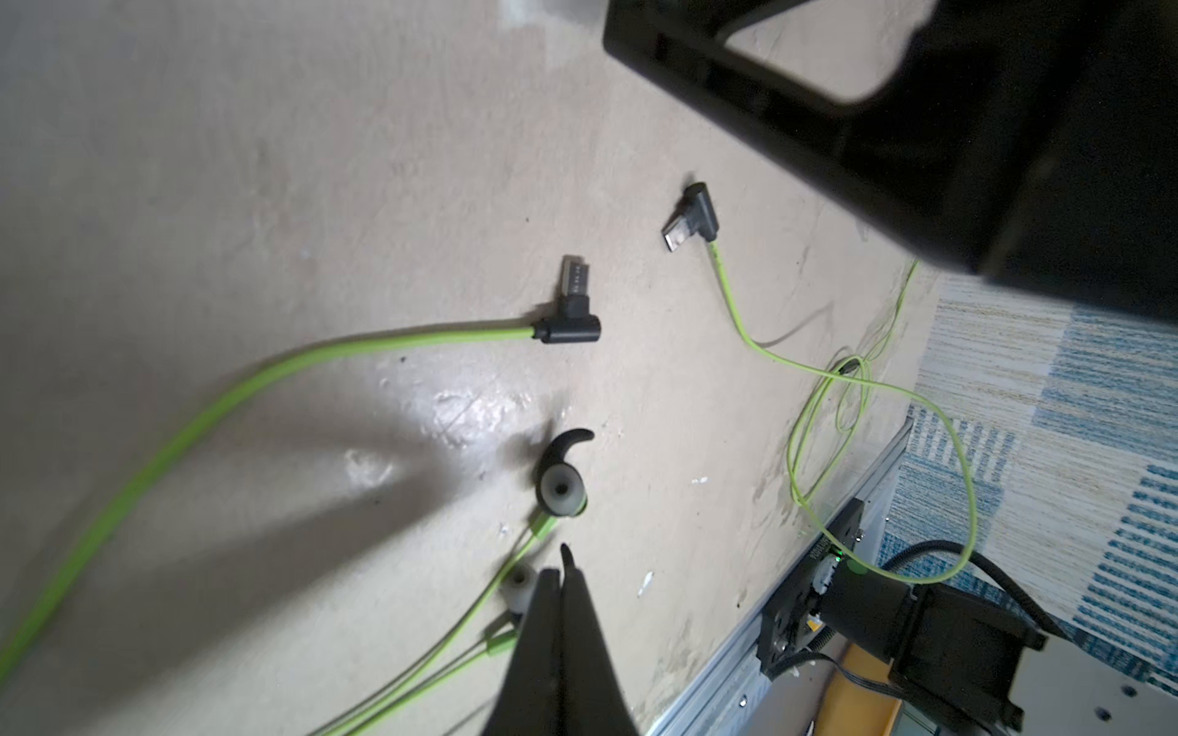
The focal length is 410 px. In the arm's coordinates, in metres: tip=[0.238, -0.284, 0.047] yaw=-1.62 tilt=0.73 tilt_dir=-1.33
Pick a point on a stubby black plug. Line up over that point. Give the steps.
Stubby black plug: pixel (574, 325)
Where the gripper would land: (502, 522)
Error right in the image ~ 0.021 m
Error up in the image ~ 0.052 m
Image right, in the arm's axes = (cos(yaw), sin(yaw)) = (cos(-1.62), sin(-1.62)) = (-0.049, -0.999)
Image up, in the arm's axes = (-sin(yaw), cos(yaw)) = (0.999, -0.049)
Move = error right * image right + error up * image up = 0.021 * (-0.049, -0.999) + 0.052 * (0.999, -0.049) = (0.051, -0.024) m
New position = tip + move = (0.238, -0.284) + (0.051, -0.024) = (0.289, -0.308) m
Distance to move = sqrt(0.051**2 + (-0.024)**2) = 0.056 m
Lined up before the move (within 0.02 m)? 0.056 >= 0.02, so no
